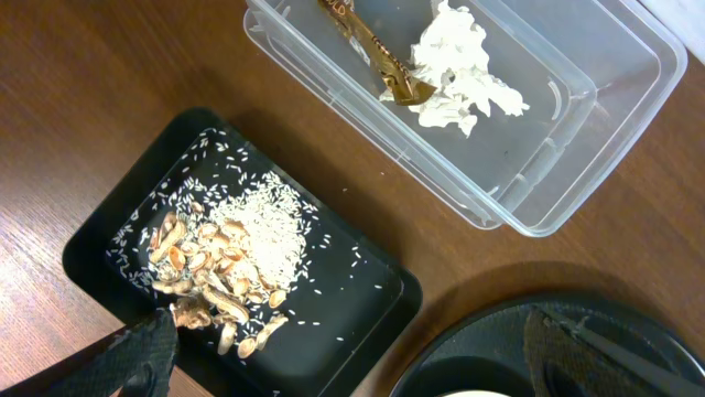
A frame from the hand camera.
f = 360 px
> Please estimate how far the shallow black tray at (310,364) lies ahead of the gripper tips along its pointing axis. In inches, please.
7 inches.
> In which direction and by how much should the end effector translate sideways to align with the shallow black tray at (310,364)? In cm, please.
Left 4 centimetres.
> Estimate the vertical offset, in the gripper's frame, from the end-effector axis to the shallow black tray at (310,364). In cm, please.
Down 22 centimetres.
